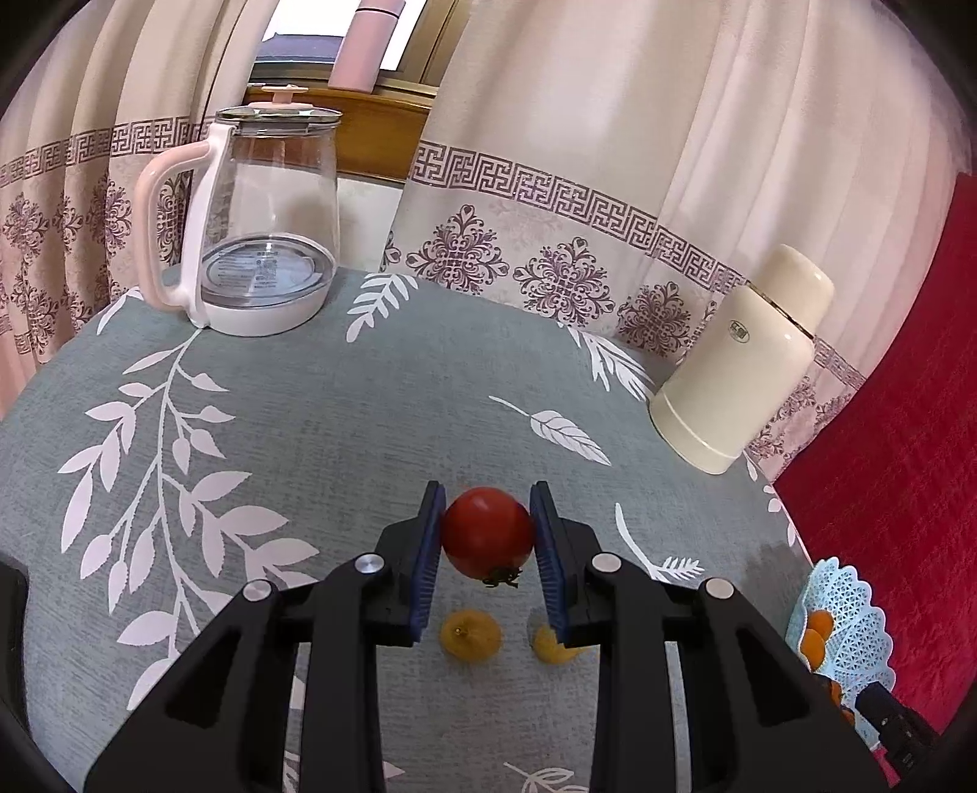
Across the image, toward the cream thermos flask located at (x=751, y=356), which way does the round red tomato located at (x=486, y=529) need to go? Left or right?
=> right
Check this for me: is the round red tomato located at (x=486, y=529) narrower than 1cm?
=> no
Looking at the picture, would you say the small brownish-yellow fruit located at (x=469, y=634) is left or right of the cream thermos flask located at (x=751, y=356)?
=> left
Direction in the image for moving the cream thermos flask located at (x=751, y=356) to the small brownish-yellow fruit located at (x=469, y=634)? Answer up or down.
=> down
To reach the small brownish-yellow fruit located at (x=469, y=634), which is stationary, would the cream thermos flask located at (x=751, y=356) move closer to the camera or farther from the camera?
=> closer
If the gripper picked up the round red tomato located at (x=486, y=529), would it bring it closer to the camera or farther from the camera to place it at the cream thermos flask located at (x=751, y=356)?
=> farther
